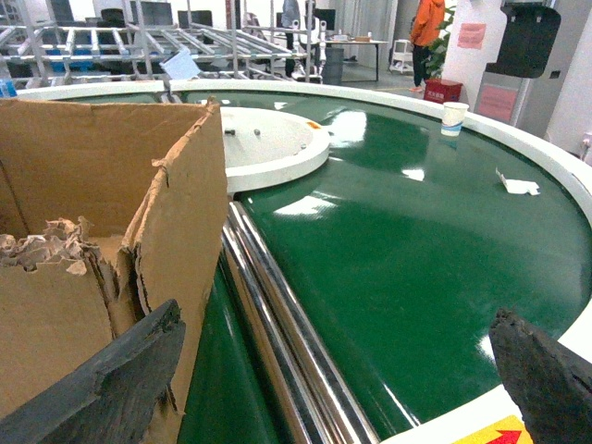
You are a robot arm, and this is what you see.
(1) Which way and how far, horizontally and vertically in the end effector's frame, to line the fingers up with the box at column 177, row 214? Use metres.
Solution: 0.099 meters left, 0.049 meters down
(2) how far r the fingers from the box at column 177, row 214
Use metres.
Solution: 0.187 meters
